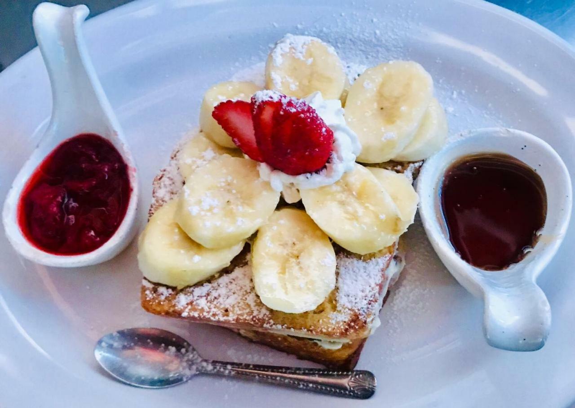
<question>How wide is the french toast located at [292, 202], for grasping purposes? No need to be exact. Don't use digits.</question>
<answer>eleven centimetres</answer>
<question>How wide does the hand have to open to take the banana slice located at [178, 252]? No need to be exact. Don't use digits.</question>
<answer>four centimetres</answer>
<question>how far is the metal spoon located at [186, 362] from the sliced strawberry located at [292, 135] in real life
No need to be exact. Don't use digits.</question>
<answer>thirteen centimetres</answer>
